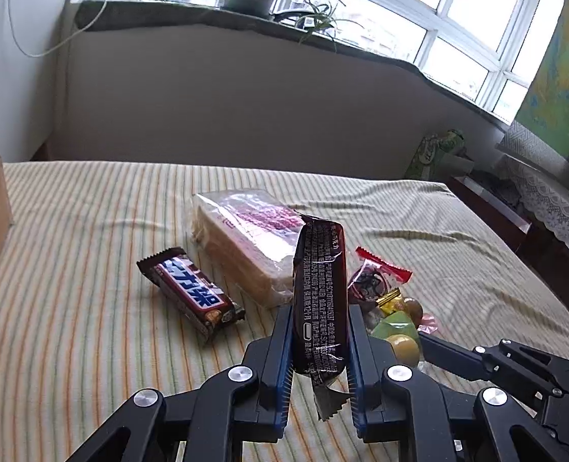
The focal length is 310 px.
The distance of point (424, 441) from the brown chocolate bar at (318, 297) is about 6.1 cm.
From the viewpoint of this photo, the brown chocolate bar at (318, 297) is 10.3 cm away.
Point (67, 346) is at a depth of 14.7 cm.
Seen from the camera, of point (280, 289) and point (272, 36) the further one is point (272, 36).
